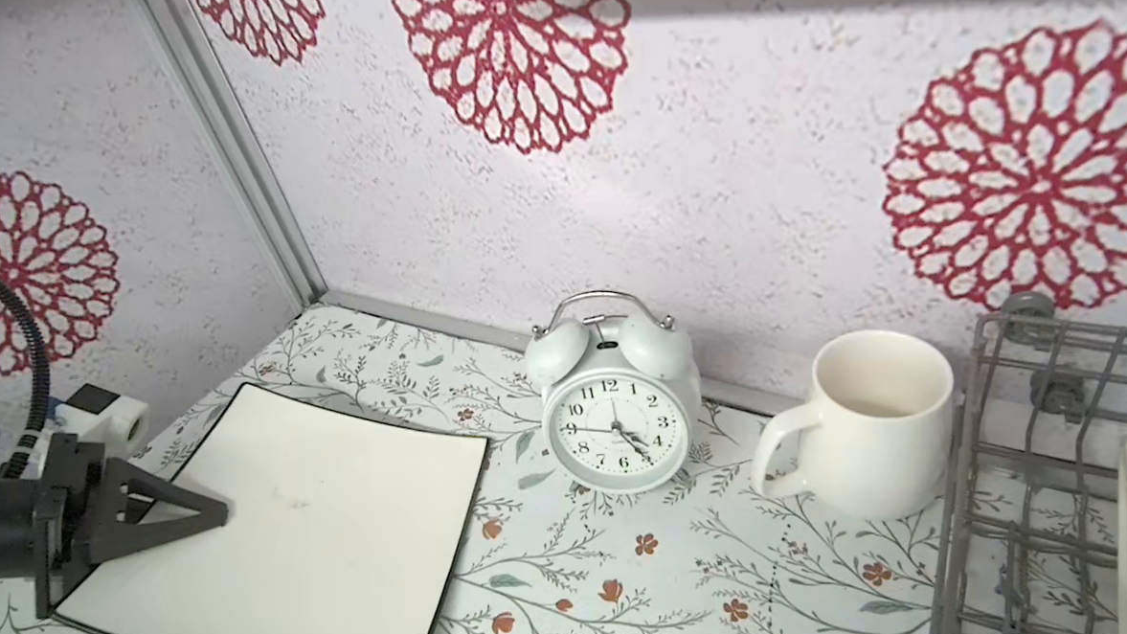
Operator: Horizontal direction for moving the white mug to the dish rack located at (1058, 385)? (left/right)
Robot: right
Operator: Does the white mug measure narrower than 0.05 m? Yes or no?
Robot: no
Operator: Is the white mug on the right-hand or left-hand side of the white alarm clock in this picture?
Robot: right
